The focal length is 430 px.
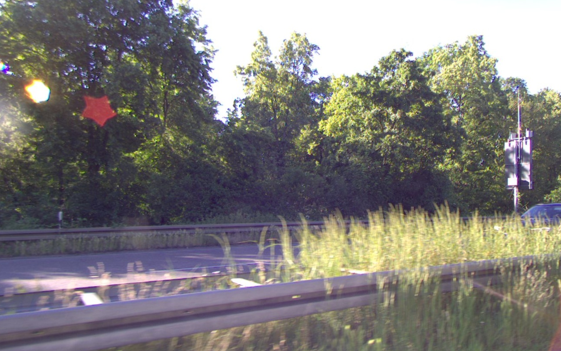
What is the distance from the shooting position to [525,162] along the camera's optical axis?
87.6 ft

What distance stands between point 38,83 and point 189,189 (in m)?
7.11

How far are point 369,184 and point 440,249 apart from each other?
52.8 ft

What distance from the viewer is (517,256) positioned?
532cm

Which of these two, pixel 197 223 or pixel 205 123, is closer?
pixel 197 223

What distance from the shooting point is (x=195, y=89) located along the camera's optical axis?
2056 centimetres

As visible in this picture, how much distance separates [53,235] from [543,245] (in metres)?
12.9

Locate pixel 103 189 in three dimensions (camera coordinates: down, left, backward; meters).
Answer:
(0.62, 7.97, -19.17)

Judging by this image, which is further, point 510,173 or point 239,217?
point 510,173

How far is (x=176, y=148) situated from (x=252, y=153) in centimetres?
418

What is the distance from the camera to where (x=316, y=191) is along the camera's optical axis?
21.6 metres

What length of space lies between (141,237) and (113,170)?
19.8ft

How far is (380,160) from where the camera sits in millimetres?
25441

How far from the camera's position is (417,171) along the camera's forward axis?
1006 inches

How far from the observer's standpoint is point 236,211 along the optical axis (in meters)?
19.7

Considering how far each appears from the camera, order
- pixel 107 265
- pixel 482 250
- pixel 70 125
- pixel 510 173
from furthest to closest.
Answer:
pixel 510 173
pixel 70 125
pixel 107 265
pixel 482 250

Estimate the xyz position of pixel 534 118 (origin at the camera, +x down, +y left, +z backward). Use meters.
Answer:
(-3.71, -17.10, -28.80)

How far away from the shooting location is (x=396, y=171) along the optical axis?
23.9 m

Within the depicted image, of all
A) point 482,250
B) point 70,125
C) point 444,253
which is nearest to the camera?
point 444,253

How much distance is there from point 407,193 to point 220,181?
11.8 meters

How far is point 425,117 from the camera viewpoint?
25.2 meters

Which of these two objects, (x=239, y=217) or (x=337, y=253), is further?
(x=239, y=217)

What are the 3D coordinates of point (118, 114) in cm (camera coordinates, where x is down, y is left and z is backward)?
(-258, 722, -1900)
